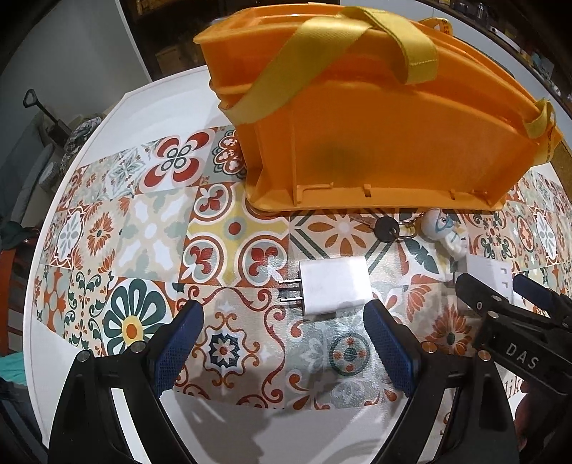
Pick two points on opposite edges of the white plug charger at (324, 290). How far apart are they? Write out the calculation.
Actual size ≈ 3.5 cm
Edge pixels: (321, 259), (327, 312)
Apparent size = √((327 − 321)² + (312 − 259)²) = 53 px
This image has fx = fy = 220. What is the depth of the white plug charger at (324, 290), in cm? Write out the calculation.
Distance = focal length × actual size / apparent size = 220 × 3.5 / 53 = 14.5 cm
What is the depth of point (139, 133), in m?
0.276
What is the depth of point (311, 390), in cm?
13.0
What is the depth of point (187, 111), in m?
0.279
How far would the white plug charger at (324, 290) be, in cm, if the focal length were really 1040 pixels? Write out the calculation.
Distance = focal length × actual size / apparent size = 1040 × 3.5 / 53 = 68.7 cm
